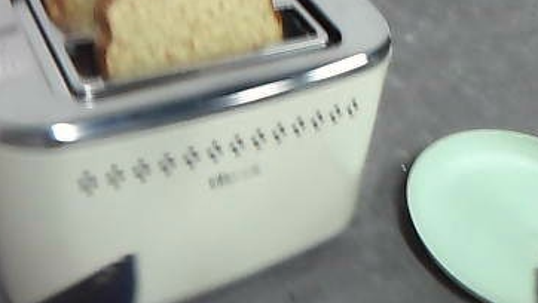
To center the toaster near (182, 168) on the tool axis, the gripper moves 3.4 in left and 2.8 in down.
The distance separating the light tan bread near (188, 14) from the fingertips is 10.2 in.
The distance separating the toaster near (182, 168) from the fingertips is 9.7 in.
